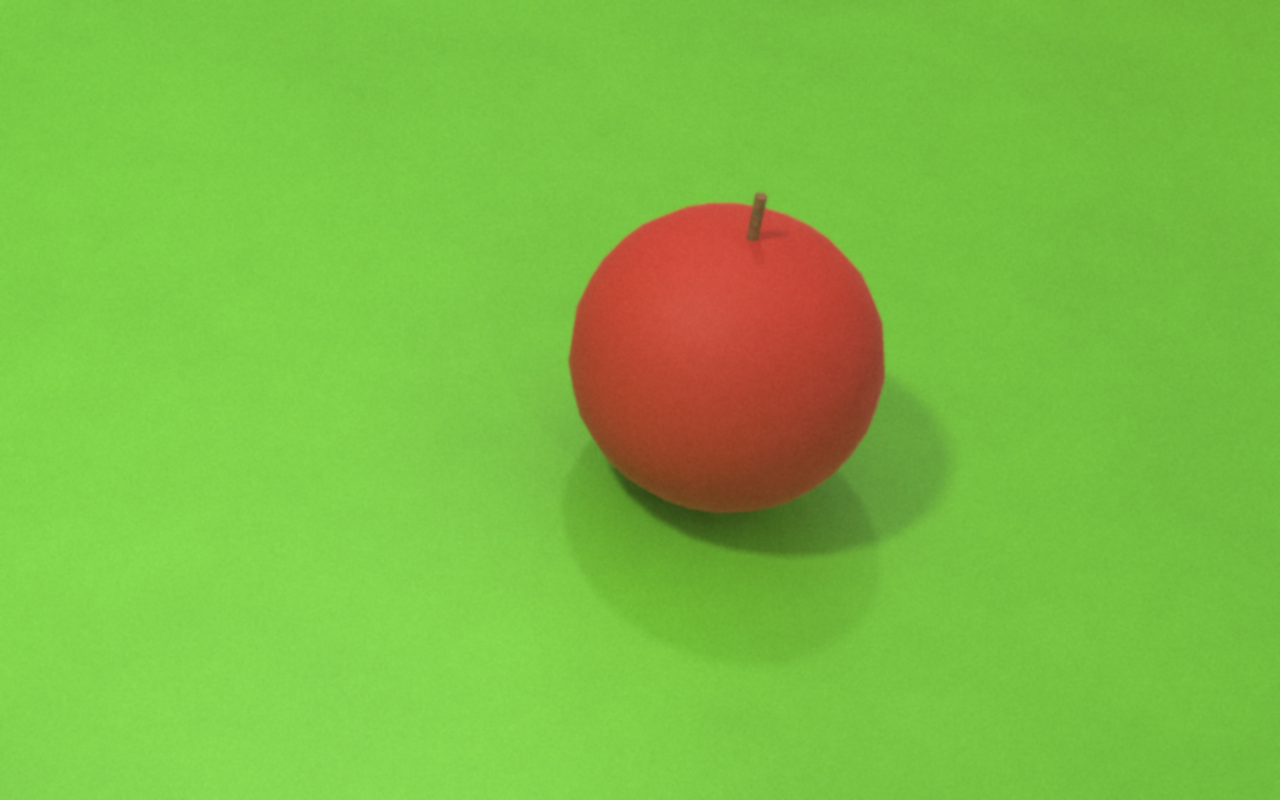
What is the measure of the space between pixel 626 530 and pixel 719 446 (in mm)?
37

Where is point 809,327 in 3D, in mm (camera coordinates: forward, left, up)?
(393, -33, 14)

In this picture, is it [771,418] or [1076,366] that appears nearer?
[771,418]

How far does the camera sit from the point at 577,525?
420mm

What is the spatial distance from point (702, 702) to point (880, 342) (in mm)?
83

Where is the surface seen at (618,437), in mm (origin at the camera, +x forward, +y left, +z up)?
(403, 4, -8)

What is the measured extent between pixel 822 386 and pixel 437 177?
15.8cm

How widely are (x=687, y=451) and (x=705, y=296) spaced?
0.031m

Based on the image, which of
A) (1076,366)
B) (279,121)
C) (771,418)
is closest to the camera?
(771,418)

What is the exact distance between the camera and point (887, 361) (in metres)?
0.480

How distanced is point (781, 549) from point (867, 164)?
0.162 metres

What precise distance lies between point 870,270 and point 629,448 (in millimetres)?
129

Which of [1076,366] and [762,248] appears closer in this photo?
[762,248]

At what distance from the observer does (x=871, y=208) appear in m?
0.532

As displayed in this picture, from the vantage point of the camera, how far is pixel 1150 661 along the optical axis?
0.412 m

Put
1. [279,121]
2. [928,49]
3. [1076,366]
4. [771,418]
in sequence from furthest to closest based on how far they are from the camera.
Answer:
1. [928,49]
2. [279,121]
3. [1076,366]
4. [771,418]

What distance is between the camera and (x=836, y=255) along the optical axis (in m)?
0.410

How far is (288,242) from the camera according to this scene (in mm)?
483

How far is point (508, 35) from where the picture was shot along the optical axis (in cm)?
57.7

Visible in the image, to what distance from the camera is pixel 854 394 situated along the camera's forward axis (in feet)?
1.314

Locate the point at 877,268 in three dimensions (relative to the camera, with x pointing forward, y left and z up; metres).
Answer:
(0.510, -0.060, 0.033)

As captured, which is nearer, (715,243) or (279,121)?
(715,243)

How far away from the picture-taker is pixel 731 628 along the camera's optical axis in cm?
40.2
